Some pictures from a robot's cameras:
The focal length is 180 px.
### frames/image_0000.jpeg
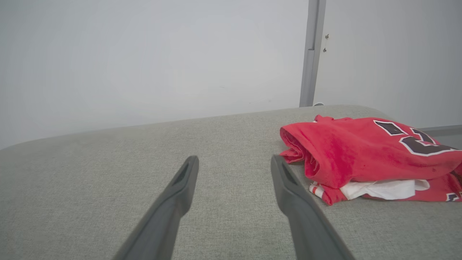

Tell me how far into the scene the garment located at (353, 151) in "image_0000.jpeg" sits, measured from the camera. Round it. 8in.
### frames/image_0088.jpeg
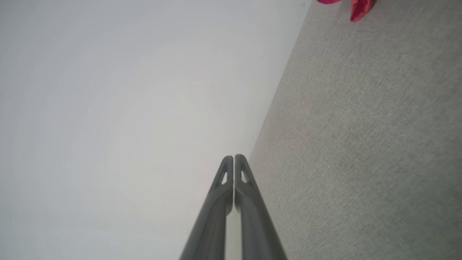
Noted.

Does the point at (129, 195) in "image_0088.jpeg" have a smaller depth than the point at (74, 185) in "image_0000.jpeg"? No.
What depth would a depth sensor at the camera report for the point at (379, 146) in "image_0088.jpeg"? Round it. 5in.
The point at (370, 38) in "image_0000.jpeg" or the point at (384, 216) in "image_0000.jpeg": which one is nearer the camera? The point at (384, 216) in "image_0000.jpeg".
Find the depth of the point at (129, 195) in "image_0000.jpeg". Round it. 10in.
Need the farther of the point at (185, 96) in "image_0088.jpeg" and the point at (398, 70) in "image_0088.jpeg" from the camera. The point at (185, 96) in "image_0088.jpeg".
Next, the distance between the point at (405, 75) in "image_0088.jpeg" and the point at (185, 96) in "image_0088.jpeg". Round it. 20in.
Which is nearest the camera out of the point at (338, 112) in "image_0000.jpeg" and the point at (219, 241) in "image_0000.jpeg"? The point at (219, 241) in "image_0000.jpeg".
